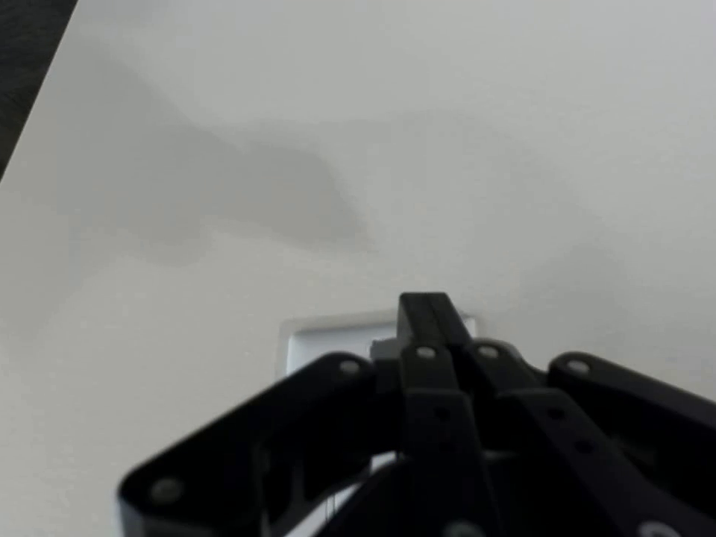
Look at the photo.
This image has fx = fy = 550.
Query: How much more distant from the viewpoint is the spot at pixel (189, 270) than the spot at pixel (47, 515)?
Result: About 47 millimeters.
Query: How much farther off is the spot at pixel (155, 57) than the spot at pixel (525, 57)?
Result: About 83 millimeters.
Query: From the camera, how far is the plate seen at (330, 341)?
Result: About 224 millimeters.
